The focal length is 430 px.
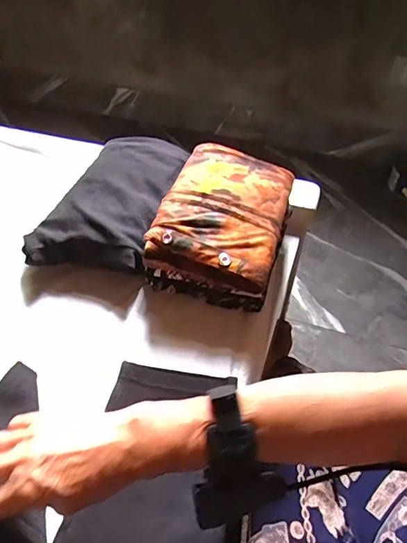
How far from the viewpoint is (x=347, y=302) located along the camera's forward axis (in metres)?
1.307

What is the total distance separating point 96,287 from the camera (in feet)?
1.865

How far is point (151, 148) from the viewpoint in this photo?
0.674 meters

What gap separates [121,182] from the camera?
0.617 meters

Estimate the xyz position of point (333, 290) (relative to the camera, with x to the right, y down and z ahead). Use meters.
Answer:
(0.400, 0.059, 1.327)

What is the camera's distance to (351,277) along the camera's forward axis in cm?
137.7

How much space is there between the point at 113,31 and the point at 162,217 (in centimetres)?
150.6

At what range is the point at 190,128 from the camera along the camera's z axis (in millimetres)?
2087

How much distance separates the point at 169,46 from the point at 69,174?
49.22 inches

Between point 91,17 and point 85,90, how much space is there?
34.8 cm

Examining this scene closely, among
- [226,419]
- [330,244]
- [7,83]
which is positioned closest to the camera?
[226,419]

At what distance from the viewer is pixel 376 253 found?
1514 millimetres

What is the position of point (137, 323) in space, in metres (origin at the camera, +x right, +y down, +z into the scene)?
(-0.082, 0.064, 0.533)

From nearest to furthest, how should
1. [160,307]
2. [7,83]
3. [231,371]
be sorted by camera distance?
[231,371]
[160,307]
[7,83]

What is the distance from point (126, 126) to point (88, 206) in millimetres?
1638

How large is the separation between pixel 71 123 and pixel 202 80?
2.321 feet

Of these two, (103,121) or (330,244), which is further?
(103,121)

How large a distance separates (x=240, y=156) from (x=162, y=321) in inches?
11.44

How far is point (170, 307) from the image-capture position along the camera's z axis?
0.542 metres

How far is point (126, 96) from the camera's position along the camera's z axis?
194.8 centimetres

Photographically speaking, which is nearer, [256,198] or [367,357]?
[256,198]

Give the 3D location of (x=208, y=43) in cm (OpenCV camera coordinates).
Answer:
(2.1, -89.8, 170.0)
